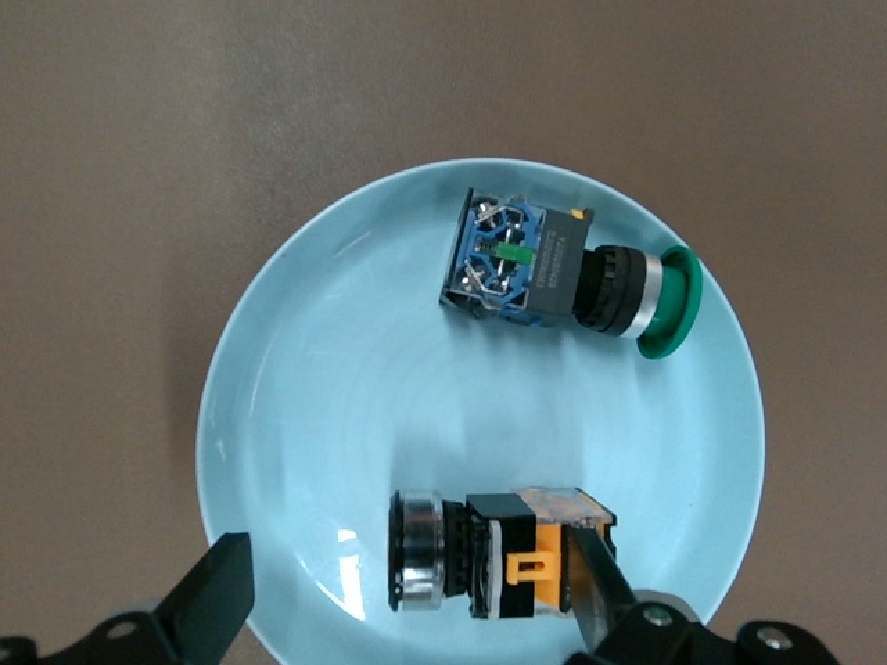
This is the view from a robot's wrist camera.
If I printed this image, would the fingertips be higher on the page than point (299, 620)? Yes.
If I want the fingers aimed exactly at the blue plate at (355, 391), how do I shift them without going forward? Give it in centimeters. To aim the arm at the blue plate at (355, 391), jog it 2.1 centimetres to the left and 4.3 centimetres up.
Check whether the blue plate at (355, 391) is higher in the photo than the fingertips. Yes.
